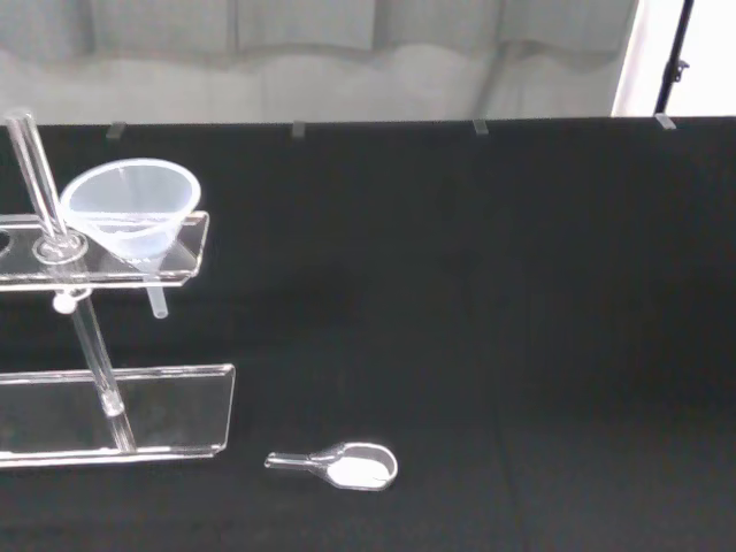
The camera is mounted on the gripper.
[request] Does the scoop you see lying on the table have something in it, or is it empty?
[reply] It has something white in it
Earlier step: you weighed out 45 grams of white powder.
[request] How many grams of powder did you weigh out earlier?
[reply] You weighed out 45 grams of powder.
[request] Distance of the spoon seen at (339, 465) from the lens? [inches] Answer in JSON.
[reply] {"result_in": 22.4}
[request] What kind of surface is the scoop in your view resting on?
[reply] A black cloth-like surface
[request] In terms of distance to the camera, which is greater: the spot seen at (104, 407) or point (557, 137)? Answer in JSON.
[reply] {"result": "point (557, 137)"}
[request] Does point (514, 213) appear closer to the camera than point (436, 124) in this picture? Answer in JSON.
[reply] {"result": true}
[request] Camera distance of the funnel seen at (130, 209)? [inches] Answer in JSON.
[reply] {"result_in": 20.0}
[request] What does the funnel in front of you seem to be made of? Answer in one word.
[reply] Plastic
